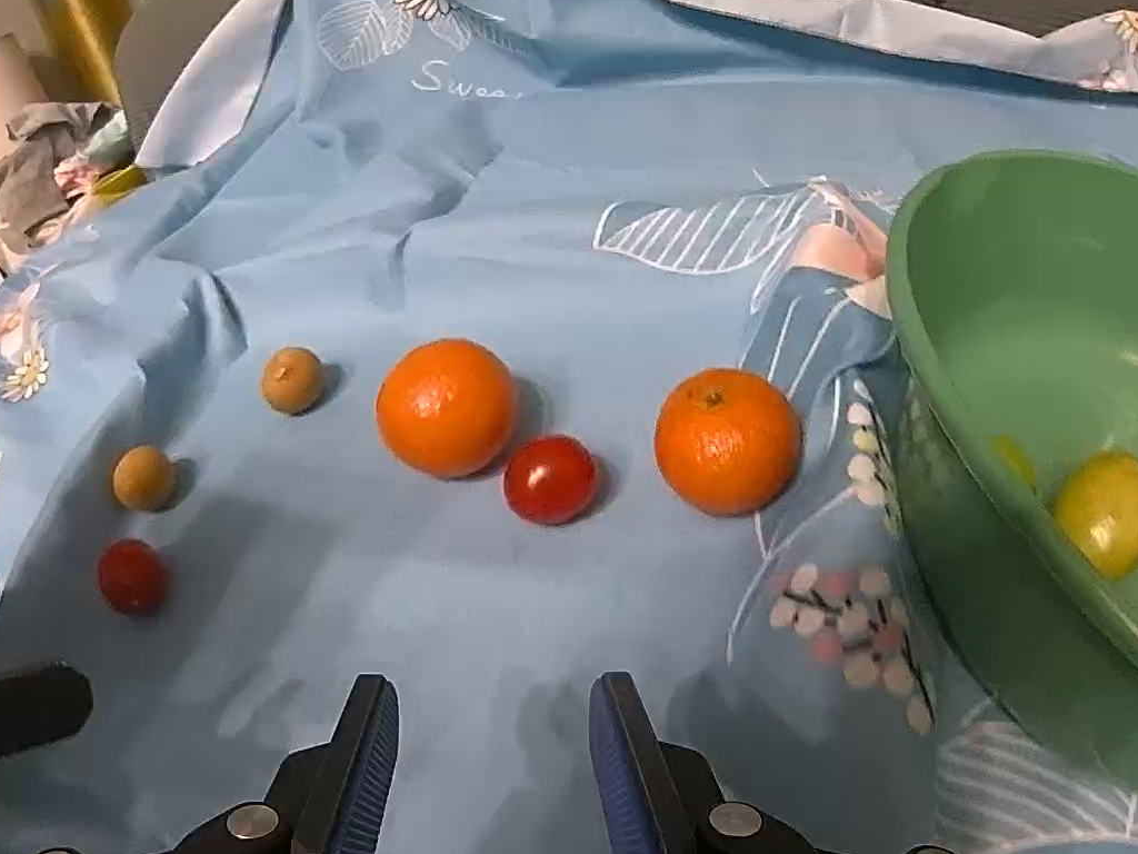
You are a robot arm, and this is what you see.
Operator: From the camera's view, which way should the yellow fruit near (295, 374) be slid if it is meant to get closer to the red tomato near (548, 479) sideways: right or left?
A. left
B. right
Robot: B. right
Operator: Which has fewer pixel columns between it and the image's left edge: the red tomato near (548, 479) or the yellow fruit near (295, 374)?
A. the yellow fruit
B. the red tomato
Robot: A. the yellow fruit
